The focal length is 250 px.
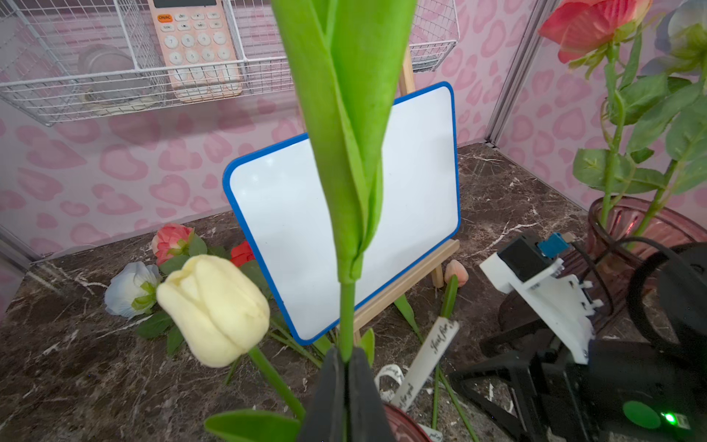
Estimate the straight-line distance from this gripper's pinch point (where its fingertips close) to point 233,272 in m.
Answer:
0.06

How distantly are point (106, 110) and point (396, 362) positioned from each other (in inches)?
18.93

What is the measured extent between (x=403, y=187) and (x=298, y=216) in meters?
0.14

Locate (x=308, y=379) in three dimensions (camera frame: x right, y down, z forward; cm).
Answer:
(-5.1, 20.6, 34.2)

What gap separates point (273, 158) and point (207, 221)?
410mm

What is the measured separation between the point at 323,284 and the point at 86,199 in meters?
0.53

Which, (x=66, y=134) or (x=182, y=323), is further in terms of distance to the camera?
(x=66, y=134)

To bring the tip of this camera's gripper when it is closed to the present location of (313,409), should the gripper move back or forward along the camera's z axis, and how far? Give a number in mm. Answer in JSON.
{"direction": "back", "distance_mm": 32}

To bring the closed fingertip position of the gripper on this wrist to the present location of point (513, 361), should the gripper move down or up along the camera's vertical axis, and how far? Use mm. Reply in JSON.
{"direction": "down", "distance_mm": 52}

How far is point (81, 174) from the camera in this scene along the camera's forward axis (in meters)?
0.45

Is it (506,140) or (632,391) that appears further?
(506,140)

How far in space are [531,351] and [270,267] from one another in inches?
9.33

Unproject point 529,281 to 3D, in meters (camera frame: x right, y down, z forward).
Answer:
(0.147, 0.045, 0.197)

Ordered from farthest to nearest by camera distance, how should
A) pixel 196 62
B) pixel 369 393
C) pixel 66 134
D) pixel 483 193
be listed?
pixel 483 193, pixel 66 134, pixel 196 62, pixel 369 393

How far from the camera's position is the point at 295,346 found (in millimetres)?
366

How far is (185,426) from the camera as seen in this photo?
1.011 feet

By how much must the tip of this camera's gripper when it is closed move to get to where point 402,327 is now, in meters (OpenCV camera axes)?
(0.089, 0.107, 0.293)

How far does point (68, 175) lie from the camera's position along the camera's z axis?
44.7 centimetres

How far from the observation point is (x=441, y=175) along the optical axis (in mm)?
350

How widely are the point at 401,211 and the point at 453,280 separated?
16.7cm

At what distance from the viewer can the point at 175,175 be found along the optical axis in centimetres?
51.9

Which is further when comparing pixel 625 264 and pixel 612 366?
pixel 625 264

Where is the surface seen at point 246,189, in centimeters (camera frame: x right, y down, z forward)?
(-8.6, -2.5, 21.5)

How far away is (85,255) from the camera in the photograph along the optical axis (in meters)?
0.49

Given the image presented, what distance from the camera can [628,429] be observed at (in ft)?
0.52

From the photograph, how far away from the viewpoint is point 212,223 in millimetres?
545

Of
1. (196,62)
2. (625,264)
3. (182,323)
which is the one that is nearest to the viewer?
(182,323)
